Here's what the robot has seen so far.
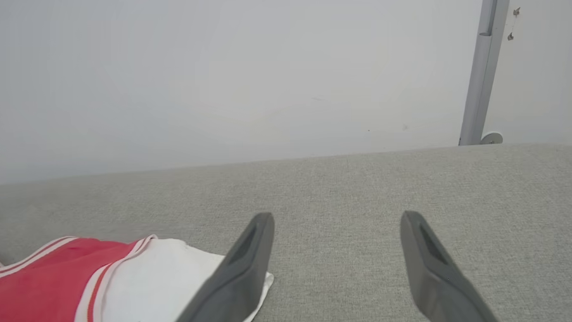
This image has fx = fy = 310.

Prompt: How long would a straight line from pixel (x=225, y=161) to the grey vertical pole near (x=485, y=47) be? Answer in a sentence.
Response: Taking depth into account, pixel (x=225, y=161) and the grey vertical pole near (x=485, y=47) are 20.0in apart.

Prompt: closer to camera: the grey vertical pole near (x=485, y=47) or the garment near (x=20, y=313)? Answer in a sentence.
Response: Comparing the grey vertical pole near (x=485, y=47) and the garment near (x=20, y=313), the smaller distance from the camera belongs to the garment.

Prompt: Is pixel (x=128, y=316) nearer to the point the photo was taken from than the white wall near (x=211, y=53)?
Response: yes

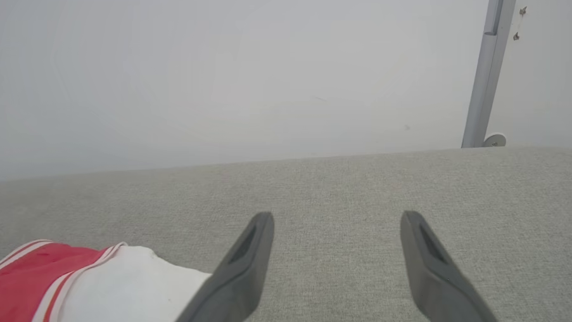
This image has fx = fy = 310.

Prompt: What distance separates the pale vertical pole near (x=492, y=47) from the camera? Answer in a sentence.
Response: The pale vertical pole near (x=492, y=47) is at a depth of 19.2in.

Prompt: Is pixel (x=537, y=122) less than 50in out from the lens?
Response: yes

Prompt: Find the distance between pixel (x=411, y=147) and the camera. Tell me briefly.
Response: The distance from the camera to pixel (x=411, y=147) is 21.8in.

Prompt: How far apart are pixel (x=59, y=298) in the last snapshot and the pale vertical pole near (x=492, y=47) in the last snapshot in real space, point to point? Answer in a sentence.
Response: Pixel (x=59, y=298) in the last snapshot and the pale vertical pole near (x=492, y=47) in the last snapshot sit about 24.9in from each other.

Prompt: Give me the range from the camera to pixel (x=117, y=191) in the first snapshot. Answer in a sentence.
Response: Seen from the camera, pixel (x=117, y=191) in the first snapshot lies at a depth of 16.2in.

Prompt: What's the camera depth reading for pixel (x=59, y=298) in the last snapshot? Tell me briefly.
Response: Pixel (x=59, y=298) in the last snapshot sits 9.0in from the camera.

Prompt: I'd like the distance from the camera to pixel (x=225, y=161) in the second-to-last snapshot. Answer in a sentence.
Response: The distance from the camera to pixel (x=225, y=161) in the second-to-last snapshot is 24.0in.

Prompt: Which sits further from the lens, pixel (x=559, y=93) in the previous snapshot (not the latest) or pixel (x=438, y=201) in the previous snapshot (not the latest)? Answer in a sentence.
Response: Measured from the camera, the farther of pixel (x=438, y=201) in the previous snapshot (not the latest) and pixel (x=559, y=93) in the previous snapshot (not the latest) is pixel (x=559, y=93) in the previous snapshot (not the latest).

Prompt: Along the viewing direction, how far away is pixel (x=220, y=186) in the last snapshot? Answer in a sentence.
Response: In camera coordinates, pixel (x=220, y=186) in the last snapshot has a depth of 14.5in.

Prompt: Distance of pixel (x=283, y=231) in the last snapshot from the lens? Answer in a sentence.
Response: The distance between the lens and pixel (x=283, y=231) in the last snapshot is 11.3in.

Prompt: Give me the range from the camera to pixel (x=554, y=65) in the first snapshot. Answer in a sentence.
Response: Relative to the camera, pixel (x=554, y=65) in the first snapshot sits at a depth of 20.1in.

